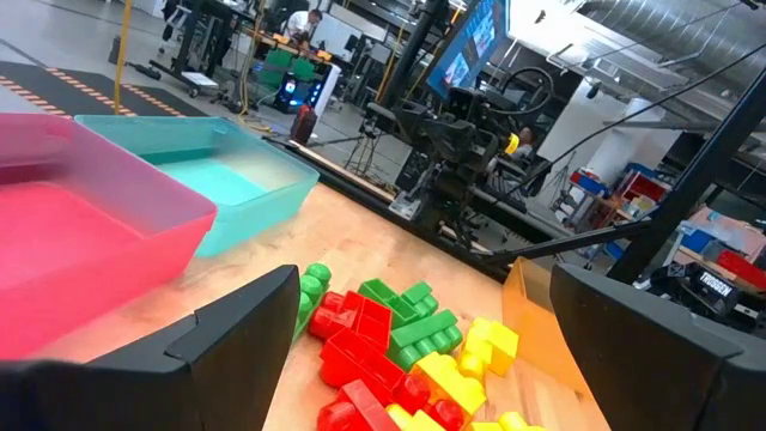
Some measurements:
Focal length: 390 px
Prompt: To point the jaws dead-on at the blocks near x=383, y=341, how much should they move horizontally and vertically in the gripper's own frame?
Response: Shift 0.5 inches left and 6.5 inches down.

Prompt: How far should the end effector advance along its axis to be level with the blocks near x=383, y=341?
Response: Approx. 7.5 inches.

